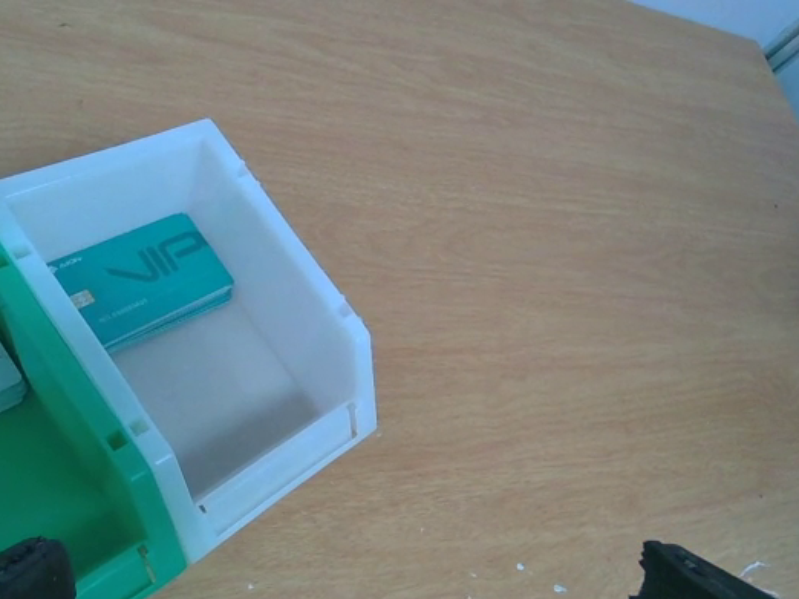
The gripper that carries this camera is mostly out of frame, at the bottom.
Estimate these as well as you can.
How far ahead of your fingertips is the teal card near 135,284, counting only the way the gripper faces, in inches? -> Approx. 9.2 inches.
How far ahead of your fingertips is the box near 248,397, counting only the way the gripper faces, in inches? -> Approx. 8.9 inches.
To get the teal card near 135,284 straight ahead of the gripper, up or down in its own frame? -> Move down.
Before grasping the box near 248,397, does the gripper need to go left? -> yes
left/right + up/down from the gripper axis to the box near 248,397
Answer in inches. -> Move the gripper 2.4 inches left and 3.7 inches down.
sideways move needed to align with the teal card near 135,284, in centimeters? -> Roughly 11.8 centimeters left.
